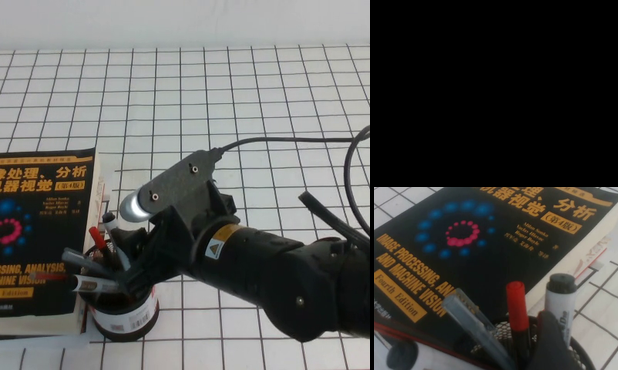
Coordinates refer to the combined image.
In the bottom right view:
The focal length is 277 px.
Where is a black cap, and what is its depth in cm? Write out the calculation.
Location: (562, 284)
Edge pixels: (547, 283), (575, 283)
Span in the image = 575 - 547 = 28 px
True span ≈ 1.3 cm
Depth = focal length × true span / span in the image = 277 × 1.3 / 28 = 12.9 cm
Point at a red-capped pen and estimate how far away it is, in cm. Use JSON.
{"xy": [517, 306], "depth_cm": 13.7}
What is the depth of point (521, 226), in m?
0.29
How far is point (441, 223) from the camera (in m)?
0.30
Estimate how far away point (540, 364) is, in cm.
7.3
